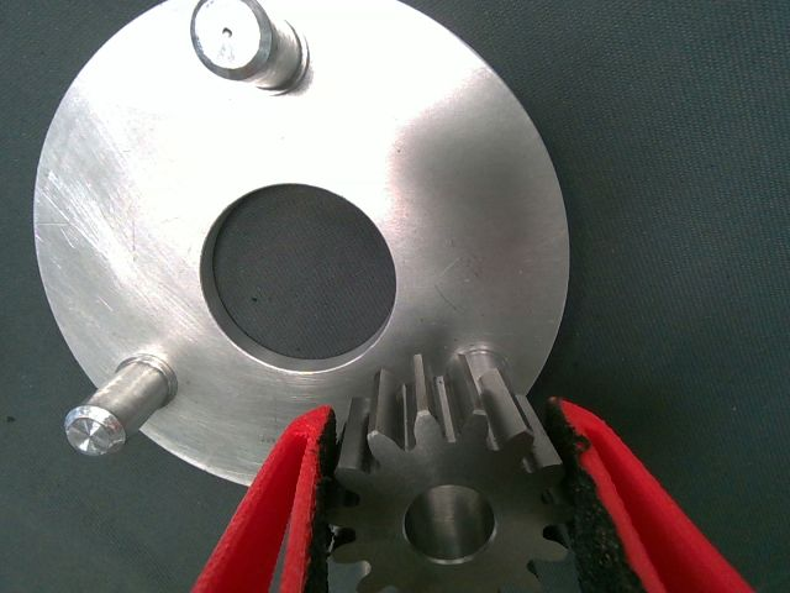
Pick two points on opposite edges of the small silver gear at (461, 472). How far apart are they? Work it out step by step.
Actual span: about 3.9 cm
Endpoints: (336, 472), (562, 472)
Apparent span = 562 - 336 = 226 px
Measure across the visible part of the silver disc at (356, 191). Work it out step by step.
Actual span: about 13.1 cm
Endpoints: (47, 294), (537, 132)
Apparent span = sqrt((537 - 47)^2 + (294 - 132)^2) = 516 px
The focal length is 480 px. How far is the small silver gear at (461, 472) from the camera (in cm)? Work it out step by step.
Distance from the camera = focal length * actual span / apparent span = 480 * 3.9 / 226 = 8.3 cm
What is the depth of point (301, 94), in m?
0.106
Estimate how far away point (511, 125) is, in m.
0.108
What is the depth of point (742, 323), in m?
0.128
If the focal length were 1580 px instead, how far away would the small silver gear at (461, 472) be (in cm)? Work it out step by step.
Distance from the camera = focal length * actual span / apparent span = 1580 * 3.9 / 226 = 27.3 cm
